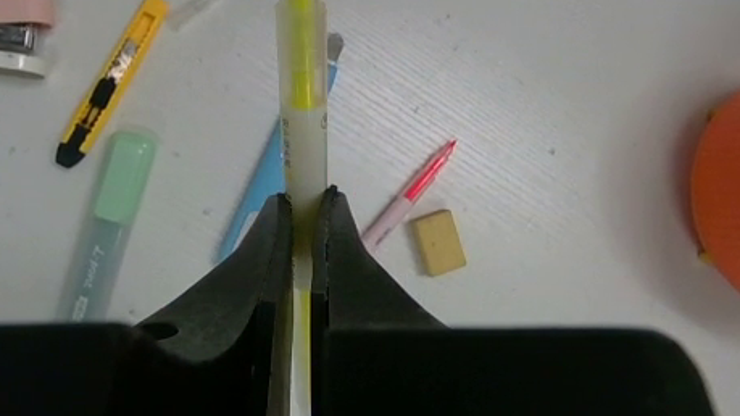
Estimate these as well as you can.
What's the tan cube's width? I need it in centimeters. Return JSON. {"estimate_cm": 2.3}
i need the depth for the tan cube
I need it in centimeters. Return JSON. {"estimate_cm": 35.1}
